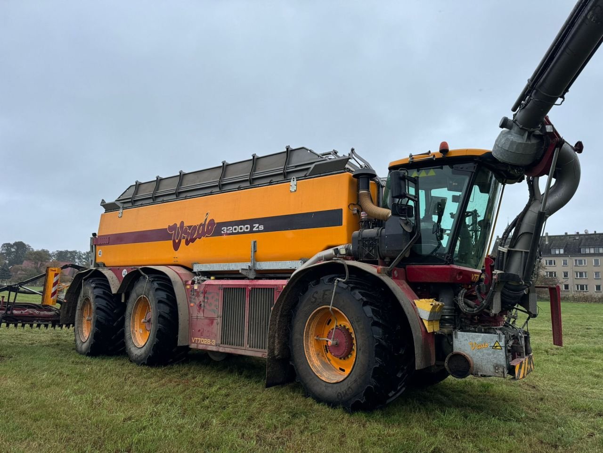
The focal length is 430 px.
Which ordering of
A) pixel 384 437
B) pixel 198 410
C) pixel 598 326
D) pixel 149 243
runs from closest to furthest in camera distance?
pixel 384 437
pixel 198 410
pixel 149 243
pixel 598 326

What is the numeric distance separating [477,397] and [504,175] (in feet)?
9.32

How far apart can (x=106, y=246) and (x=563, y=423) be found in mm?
8781

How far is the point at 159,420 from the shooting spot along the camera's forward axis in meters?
4.25

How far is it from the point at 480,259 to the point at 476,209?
69 cm

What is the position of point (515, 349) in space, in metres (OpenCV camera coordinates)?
(2.29, 1.32, 4.64)

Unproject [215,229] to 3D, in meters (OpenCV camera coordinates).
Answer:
(-1.42, 0.05, 7.17)

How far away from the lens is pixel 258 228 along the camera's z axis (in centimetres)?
652

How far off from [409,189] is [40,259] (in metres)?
72.7

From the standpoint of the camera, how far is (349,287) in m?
4.80

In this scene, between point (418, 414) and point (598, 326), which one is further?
point (598, 326)

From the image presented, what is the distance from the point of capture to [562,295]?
4728 centimetres

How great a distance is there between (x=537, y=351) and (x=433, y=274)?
617 cm

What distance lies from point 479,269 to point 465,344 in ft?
4.55

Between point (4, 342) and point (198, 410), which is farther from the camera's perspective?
point (4, 342)

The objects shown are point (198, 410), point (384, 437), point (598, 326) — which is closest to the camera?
point (384, 437)

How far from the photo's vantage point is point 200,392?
5363mm

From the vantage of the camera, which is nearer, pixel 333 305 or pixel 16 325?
pixel 333 305

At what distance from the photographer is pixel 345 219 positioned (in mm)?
5516

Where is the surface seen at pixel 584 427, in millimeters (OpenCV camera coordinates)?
(2891, 2048, 4426)

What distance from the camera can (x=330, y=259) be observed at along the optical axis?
5.42 m

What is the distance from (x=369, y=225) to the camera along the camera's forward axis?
548 cm

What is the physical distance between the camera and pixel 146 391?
17.5 ft
